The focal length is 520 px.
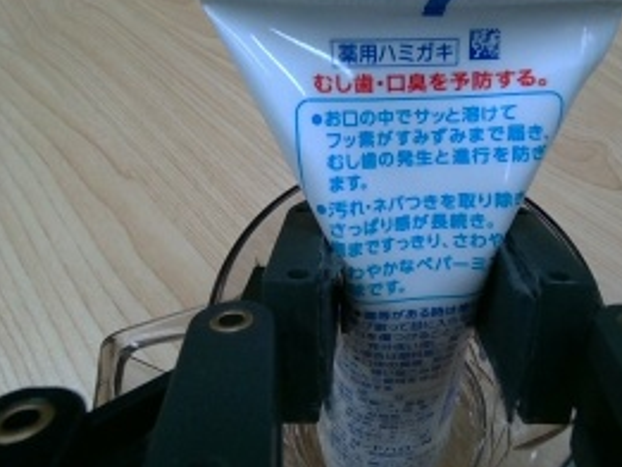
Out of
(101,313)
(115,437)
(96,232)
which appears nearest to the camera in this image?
(115,437)

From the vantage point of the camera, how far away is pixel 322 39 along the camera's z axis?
7.2cm

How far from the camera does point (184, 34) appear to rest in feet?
0.993

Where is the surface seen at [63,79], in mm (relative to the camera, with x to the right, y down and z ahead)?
(-134, -84, 295)

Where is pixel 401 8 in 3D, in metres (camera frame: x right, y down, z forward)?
(0.012, -0.031, 0.069)

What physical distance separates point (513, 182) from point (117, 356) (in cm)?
17.7

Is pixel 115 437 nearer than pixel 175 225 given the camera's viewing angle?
Yes

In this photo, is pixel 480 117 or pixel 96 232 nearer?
pixel 480 117

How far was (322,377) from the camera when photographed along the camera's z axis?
0.079 metres

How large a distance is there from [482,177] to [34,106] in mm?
276

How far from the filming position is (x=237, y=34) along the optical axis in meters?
0.074

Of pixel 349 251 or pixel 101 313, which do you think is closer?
pixel 349 251

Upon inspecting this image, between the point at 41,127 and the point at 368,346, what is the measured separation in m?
0.250

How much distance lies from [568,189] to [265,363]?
0.662ft

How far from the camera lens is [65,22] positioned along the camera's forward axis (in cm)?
32.0

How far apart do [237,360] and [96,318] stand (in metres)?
0.174

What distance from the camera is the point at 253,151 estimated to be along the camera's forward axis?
25.3cm

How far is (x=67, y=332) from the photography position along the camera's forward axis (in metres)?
0.218

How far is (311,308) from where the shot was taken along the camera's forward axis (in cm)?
7.5

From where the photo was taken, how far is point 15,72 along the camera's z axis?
302mm

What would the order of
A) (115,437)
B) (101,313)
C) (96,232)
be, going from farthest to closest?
(96,232), (101,313), (115,437)

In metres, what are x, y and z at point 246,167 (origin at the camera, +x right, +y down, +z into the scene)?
(-0.030, -0.031, 0.249)
